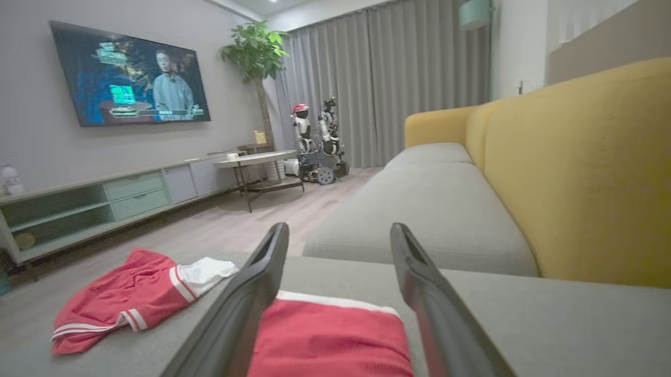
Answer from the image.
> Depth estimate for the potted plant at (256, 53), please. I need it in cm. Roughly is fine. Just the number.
311
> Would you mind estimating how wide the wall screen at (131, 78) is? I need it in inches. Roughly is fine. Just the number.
29
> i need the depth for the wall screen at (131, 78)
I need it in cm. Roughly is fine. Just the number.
209
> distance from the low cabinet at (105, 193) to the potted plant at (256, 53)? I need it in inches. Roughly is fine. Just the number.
92
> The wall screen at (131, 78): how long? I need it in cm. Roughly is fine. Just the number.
117
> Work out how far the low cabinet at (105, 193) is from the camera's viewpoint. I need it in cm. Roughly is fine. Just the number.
174
